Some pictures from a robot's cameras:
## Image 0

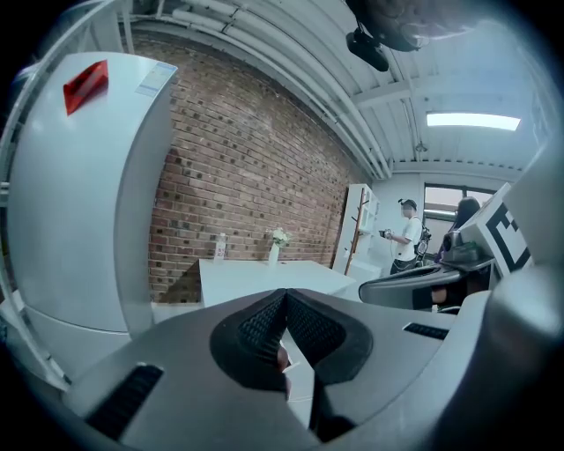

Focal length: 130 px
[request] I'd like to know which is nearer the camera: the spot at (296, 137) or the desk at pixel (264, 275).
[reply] the desk at pixel (264, 275)
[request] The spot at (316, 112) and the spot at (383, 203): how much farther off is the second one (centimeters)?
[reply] 105.8 cm
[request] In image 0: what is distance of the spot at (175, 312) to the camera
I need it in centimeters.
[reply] 72.0 cm
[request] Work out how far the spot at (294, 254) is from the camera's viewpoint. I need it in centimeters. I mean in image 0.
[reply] 141.7 cm
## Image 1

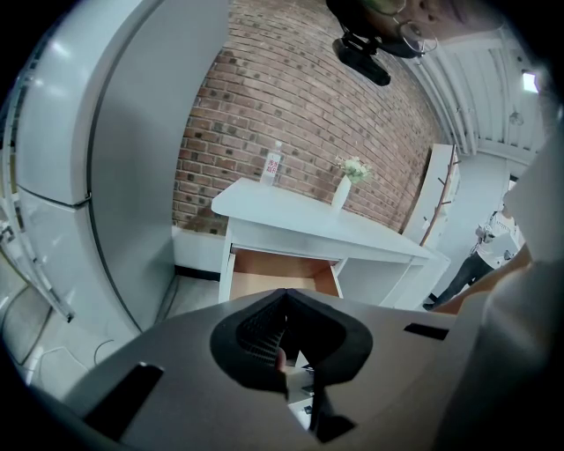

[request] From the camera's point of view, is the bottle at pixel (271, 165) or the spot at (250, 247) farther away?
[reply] the bottle at pixel (271, 165)
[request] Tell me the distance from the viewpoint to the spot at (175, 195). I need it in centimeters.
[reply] 61.7 cm
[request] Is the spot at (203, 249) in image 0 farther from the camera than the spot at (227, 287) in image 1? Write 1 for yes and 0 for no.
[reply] 1
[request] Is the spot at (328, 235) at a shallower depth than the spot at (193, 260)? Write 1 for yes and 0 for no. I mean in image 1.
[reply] 1
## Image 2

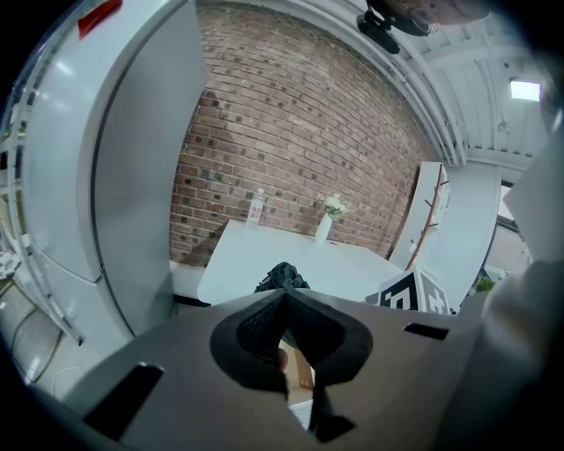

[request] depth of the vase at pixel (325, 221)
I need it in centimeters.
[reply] 77.9 cm
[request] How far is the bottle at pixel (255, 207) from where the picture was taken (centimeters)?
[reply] 67.1 cm
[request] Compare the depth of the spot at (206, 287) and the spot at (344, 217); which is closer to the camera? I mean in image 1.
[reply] the spot at (344, 217)
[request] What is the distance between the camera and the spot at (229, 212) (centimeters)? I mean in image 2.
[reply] 74.9 cm
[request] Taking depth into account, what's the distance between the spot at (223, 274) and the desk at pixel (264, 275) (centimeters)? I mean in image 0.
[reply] 27.5 cm
